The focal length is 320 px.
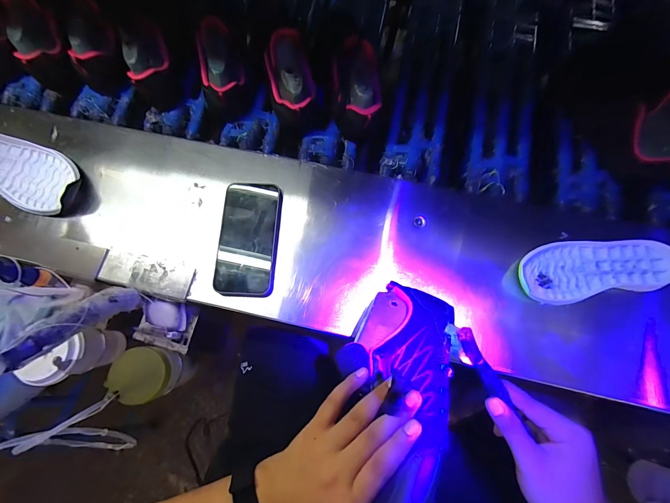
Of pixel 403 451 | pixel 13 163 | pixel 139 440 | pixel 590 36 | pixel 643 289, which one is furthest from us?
pixel 139 440

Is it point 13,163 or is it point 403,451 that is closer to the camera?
point 403,451

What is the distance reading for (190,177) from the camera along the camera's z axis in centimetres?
49.3

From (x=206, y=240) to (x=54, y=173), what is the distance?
0.27 meters

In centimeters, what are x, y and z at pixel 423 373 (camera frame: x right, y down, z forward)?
(8.3, 11.5, 30.0)

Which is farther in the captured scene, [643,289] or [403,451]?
[643,289]

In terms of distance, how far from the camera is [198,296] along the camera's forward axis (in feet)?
1.45

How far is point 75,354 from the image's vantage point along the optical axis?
0.45m

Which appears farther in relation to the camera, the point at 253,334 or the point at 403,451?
the point at 253,334

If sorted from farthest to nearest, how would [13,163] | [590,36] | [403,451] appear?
1. [590,36]
2. [13,163]
3. [403,451]

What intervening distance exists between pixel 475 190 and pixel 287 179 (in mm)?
301

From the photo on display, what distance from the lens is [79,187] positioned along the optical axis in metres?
0.48

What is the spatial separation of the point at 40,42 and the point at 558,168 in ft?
2.92

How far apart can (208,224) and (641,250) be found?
1.967 feet

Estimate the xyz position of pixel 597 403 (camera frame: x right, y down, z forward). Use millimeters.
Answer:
(454, 263, 552)

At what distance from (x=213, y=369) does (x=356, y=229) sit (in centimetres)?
92.9

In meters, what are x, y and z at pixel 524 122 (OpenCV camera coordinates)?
(0.327, -0.222, 0.551)

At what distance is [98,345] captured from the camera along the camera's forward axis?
495 millimetres

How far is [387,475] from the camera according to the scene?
0.840 ft

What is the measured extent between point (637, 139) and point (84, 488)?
5.522 feet

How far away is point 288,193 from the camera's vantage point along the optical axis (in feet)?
1.59

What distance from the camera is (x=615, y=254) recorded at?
1.417ft

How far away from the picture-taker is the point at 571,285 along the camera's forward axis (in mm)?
422
